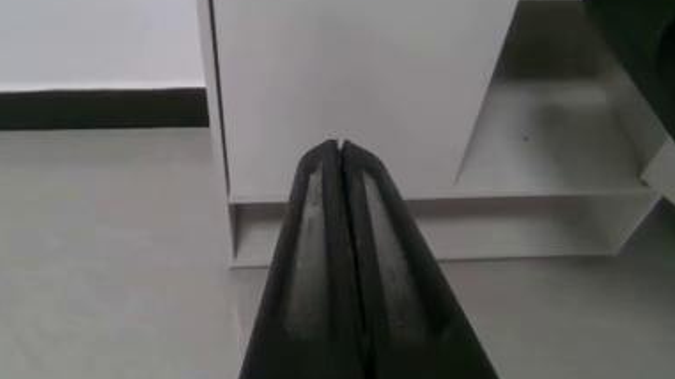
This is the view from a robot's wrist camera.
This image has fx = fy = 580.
Which one is closer to the lens, the point at (x=601, y=252) or the point at (x=128, y=13), in this image? Answer: The point at (x=128, y=13).
Which one is closer to the lens, the point at (x=98, y=34) or the point at (x=395, y=156), in this image? Answer: The point at (x=395, y=156).
Which one is closer to the lens, the point at (x=537, y=362) or the point at (x=284, y=137), in this image? Answer: The point at (x=284, y=137).
Judging from the image, how far is the point at (x=98, y=34) from the point at (x=284, y=137)? Answer: 23.7cm.
Distance between the point at (x=128, y=13) and the point at (x=601, y=252) please Answer: 48.7cm.
